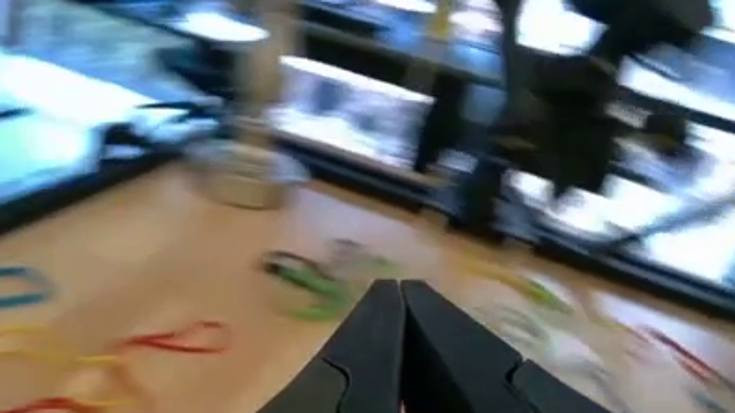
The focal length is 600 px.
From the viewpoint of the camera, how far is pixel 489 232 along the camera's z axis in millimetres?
752

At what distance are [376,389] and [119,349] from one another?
35.9 centimetres

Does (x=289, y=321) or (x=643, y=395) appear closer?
(x=289, y=321)

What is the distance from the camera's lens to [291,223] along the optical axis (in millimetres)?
638

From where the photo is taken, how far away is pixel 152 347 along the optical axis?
390 millimetres

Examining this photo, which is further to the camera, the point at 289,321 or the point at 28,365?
the point at 289,321

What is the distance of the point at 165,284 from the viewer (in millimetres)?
464

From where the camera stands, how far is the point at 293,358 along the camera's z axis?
0.424 m

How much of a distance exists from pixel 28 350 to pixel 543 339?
42.2 cm

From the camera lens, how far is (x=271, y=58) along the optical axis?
628mm

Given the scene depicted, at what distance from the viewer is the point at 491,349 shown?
0.255ft

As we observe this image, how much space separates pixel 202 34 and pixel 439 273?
1.849 m

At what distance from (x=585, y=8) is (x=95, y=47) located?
380.1cm

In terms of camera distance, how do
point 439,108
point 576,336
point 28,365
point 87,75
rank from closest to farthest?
point 28,365, point 576,336, point 439,108, point 87,75

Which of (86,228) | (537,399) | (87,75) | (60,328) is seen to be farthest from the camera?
(87,75)

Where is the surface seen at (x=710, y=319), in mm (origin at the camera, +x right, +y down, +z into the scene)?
(397, 131, 721)

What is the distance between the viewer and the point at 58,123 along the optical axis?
3.497 metres

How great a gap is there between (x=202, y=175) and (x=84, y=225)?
0.166 m

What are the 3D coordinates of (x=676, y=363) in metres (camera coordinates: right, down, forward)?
(0.293, 0.150, 0.588)

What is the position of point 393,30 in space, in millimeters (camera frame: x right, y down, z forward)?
(48, -339, 1159)

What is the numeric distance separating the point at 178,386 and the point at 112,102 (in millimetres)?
3789

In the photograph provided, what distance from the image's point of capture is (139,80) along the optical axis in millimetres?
3753
